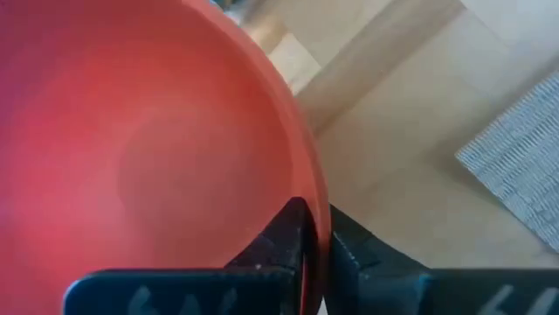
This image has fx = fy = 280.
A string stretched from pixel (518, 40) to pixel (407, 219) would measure 7.5 centimetres.
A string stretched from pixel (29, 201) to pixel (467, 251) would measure 19.2 centimetres.
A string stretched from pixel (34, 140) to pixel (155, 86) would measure 6.3 centimetres.
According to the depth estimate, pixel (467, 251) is 11.0 centimetres from the camera.
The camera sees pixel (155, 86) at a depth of 12.1 centimetres.
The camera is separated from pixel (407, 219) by 11.7 centimetres.
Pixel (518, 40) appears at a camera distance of 9.7 centimetres.
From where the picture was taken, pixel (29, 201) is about 13.1 centimetres away.
